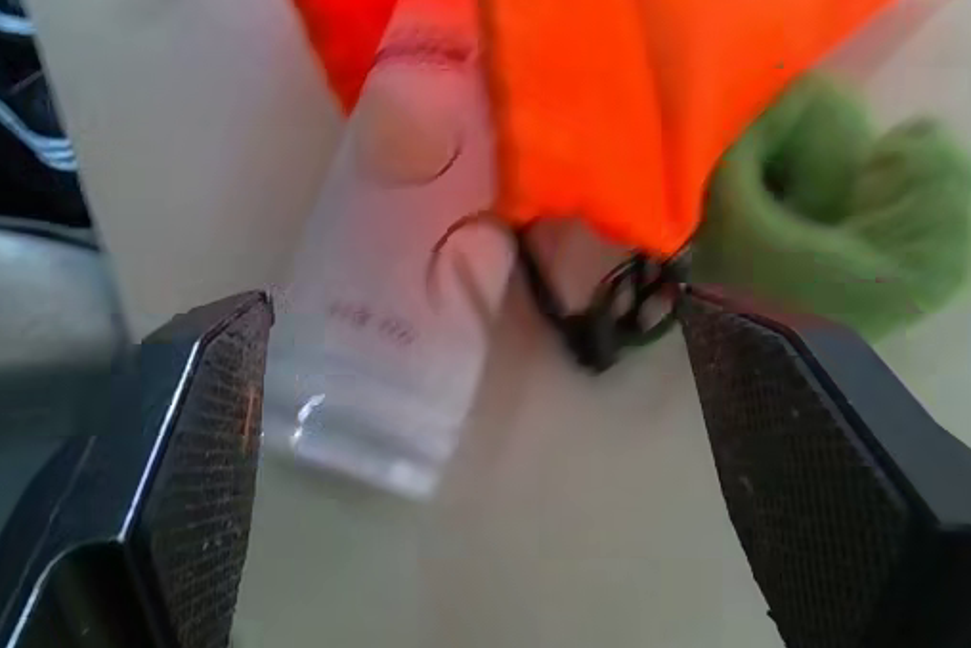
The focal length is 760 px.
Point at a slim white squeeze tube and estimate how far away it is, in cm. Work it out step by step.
Position in the image: (381, 339)
Endpoints: (320, 197), (510, 261)
Apparent size = sqrt((510 - 320)^2 + (261 - 197)^2) = 200 px
Real size ≈ 4.4 cm
Distance = focal length * real size / apparent size = 760 * 4.4 / 200 = 16.7 cm
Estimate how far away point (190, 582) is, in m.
0.067
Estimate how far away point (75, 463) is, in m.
0.065
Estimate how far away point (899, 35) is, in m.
0.221
